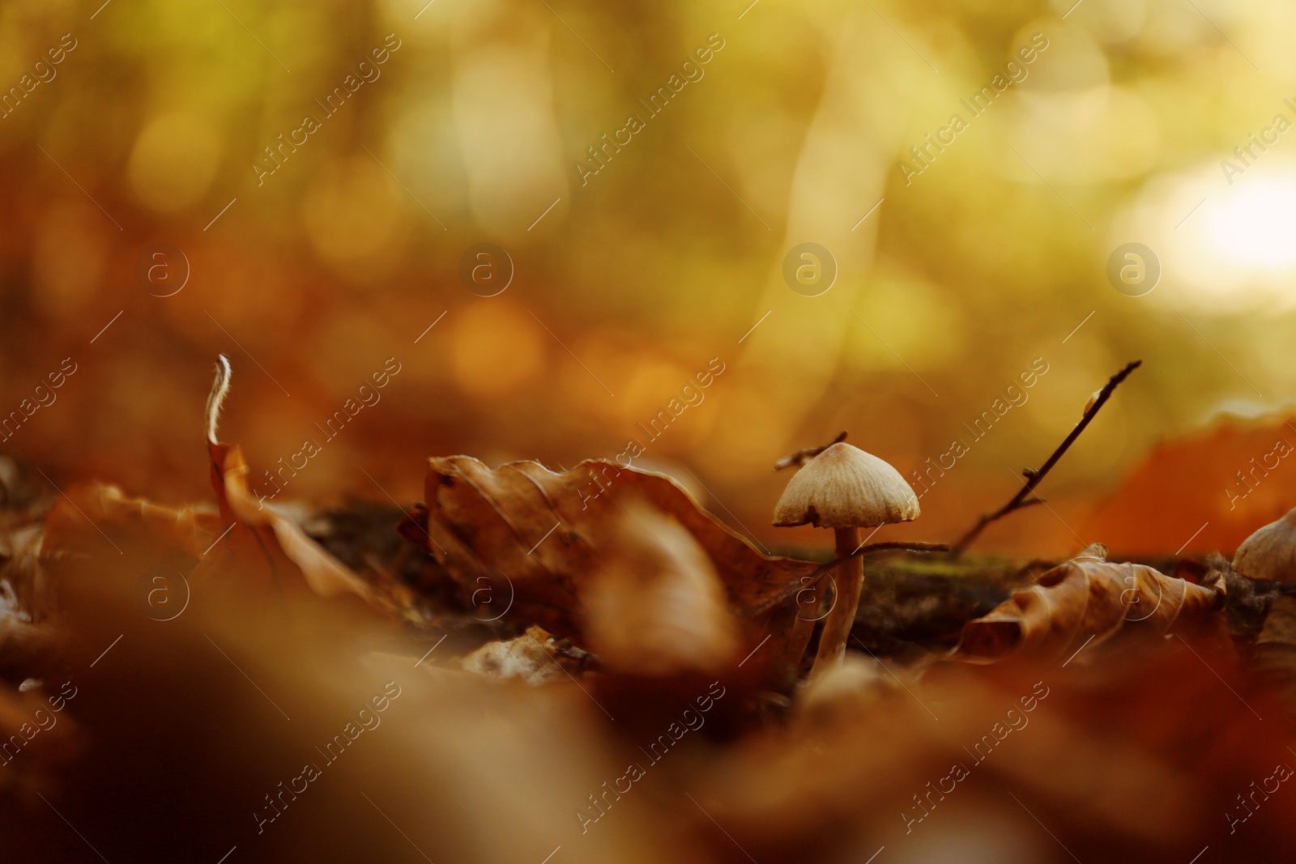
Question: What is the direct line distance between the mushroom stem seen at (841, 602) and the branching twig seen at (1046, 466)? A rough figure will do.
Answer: They're about 0.05 meters apart.

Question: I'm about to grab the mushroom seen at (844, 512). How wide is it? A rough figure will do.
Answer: That'd be about 0.02 meters.

